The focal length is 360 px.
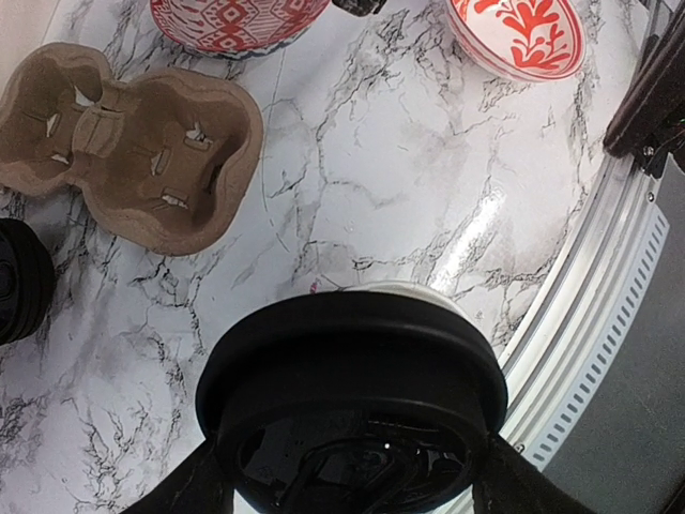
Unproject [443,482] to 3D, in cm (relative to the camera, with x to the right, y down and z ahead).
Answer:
(2.5, 5.9, 8.3)

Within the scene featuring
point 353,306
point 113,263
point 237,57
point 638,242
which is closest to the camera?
point 353,306

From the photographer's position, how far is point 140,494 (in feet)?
0.728

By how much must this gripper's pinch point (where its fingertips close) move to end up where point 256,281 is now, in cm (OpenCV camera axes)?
(-6.1, -4.2, 13.6)

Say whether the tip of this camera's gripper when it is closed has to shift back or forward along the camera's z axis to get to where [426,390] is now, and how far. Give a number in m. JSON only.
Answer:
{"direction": "back", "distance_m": 0.027}

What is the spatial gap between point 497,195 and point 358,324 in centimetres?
21.7

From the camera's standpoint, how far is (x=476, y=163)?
9.64 inches

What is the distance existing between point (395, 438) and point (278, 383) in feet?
0.099

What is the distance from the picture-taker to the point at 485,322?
0.250m

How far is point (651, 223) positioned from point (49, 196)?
53.8 centimetres

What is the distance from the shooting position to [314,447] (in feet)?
0.250

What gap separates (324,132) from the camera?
23.1 cm

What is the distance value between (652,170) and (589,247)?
0.414ft

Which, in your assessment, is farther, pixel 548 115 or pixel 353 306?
pixel 548 115

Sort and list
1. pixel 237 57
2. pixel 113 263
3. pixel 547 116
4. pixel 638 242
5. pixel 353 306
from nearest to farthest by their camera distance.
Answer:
pixel 353 306 → pixel 237 57 → pixel 113 263 → pixel 547 116 → pixel 638 242

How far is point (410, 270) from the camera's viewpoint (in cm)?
24.1

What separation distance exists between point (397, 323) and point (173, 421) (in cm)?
23.0

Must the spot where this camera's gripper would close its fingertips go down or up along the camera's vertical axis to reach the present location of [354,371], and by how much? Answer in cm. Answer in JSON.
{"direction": "up", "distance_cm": 3.3}

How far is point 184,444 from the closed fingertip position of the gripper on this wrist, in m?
0.198

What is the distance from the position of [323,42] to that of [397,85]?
0.206 ft

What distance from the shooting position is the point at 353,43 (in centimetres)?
23.1

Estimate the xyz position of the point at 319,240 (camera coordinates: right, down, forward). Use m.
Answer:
(-0.019, -0.015, 0.233)

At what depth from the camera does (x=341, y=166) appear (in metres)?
0.233

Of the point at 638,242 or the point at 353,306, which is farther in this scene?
the point at 638,242

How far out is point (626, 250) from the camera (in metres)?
0.272

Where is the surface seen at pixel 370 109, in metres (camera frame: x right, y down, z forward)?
(0.015, -0.107, 0.234)

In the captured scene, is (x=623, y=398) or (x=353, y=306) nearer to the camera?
(x=353, y=306)
